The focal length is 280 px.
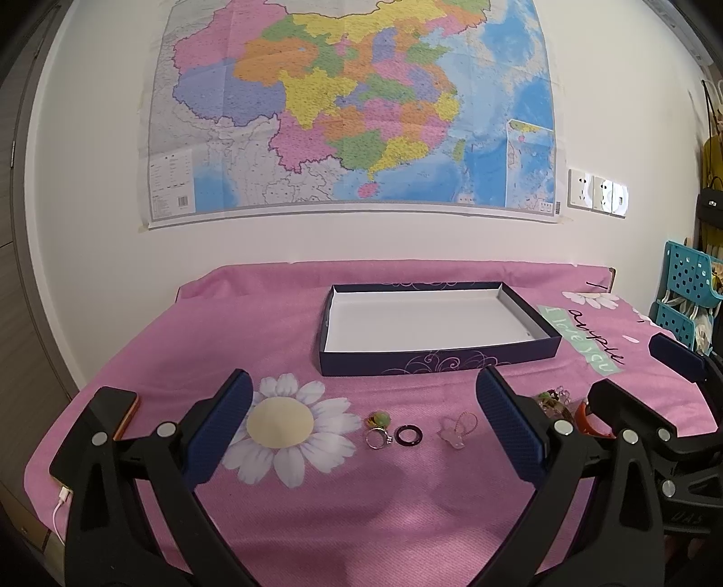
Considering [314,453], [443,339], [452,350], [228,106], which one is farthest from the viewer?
[228,106]

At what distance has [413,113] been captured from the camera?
1.393ft

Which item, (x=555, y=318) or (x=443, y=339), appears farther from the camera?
(x=555, y=318)

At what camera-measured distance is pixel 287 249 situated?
52.2cm

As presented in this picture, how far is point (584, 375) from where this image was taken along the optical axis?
24.9 centimetres

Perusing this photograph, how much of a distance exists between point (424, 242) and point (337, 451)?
418mm

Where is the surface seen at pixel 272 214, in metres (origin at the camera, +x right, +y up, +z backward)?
(-0.172, 0.146, -0.496)

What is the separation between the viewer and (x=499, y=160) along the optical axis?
458 mm

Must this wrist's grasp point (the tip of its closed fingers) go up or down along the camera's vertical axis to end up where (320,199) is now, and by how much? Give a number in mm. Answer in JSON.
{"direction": "up", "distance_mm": 204}

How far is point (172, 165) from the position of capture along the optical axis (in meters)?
0.445

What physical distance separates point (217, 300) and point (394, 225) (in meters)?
0.362

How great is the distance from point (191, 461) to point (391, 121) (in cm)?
52.6

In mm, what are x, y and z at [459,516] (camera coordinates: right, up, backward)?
(66, -154, -135)

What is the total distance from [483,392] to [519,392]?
196 millimetres

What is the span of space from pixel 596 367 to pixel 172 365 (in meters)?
0.545

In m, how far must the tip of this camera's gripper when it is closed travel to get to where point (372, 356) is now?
0.152

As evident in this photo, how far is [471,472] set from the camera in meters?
0.170

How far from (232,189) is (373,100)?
0.315m

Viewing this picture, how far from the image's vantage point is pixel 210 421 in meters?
0.071

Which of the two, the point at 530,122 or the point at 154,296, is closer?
the point at 530,122

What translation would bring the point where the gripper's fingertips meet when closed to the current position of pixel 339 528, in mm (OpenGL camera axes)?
(-15, -121, -2)

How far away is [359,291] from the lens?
0.450 m

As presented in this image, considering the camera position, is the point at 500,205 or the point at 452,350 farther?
the point at 500,205

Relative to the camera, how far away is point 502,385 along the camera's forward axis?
0.090m

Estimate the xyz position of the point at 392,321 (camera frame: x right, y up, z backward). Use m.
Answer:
(0.041, -0.042, -0.392)

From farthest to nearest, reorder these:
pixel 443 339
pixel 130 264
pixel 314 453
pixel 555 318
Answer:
pixel 130 264
pixel 555 318
pixel 443 339
pixel 314 453

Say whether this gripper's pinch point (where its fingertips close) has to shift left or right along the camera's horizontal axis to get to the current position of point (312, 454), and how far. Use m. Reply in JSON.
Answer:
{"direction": "left", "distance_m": 0.040}
